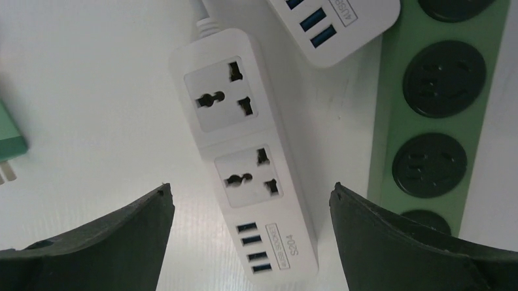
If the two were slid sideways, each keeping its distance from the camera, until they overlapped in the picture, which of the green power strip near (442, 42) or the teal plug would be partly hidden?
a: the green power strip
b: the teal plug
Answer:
b
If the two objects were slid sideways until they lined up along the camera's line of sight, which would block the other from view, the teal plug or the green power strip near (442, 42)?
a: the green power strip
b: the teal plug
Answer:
a
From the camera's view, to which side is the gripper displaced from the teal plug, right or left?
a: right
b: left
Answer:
a
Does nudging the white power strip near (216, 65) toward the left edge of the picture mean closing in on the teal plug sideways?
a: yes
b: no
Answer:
a
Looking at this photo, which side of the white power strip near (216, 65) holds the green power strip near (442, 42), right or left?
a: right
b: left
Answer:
a
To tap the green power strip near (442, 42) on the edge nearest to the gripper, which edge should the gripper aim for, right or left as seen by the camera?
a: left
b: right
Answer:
a
